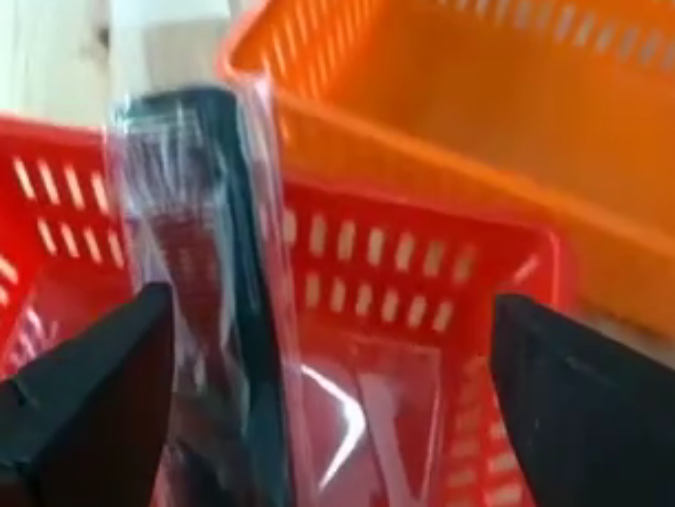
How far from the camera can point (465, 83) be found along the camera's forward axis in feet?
1.056

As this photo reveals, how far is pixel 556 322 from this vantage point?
0.312 feet

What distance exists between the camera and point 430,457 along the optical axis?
0.228 meters

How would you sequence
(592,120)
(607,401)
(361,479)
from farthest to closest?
(592,120) > (361,479) > (607,401)

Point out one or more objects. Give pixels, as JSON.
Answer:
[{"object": "clear wrapper", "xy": [224, 306]}]

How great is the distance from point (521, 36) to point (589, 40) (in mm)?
29

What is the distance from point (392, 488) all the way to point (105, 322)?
15.4 centimetres

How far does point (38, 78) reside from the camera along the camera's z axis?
32.4cm

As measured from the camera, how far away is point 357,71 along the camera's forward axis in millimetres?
319

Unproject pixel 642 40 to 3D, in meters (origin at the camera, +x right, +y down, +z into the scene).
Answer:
(0.129, -0.091, 0.312)

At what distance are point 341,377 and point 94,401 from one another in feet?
0.574

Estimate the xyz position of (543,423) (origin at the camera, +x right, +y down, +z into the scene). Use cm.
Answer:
(2.5, 2.1, 9.2)

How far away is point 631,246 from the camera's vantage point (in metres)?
0.221

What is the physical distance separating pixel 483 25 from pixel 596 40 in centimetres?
4.9

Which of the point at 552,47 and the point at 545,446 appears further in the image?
the point at 552,47

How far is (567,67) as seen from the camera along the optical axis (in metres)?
0.327

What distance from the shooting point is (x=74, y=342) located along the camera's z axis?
0.084 metres
